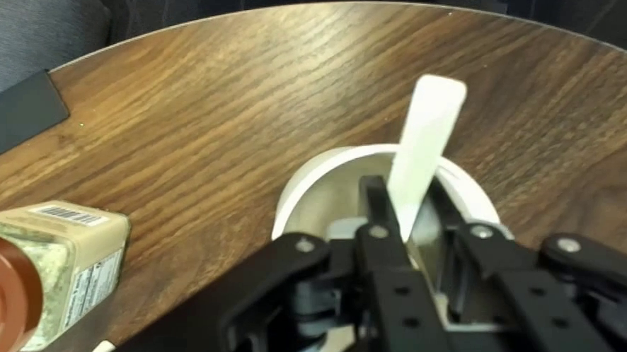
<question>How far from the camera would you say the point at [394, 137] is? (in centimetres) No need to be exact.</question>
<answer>27 cm</answer>
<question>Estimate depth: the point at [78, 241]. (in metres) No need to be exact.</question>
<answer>0.20 m</answer>
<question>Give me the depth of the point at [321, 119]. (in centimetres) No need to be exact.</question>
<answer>27 cm</answer>
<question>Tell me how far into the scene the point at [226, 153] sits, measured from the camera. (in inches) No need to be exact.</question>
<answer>11 in</answer>
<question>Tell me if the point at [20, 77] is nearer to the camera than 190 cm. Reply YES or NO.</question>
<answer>YES</answer>
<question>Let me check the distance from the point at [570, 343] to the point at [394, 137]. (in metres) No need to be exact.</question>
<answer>0.19 m</answer>
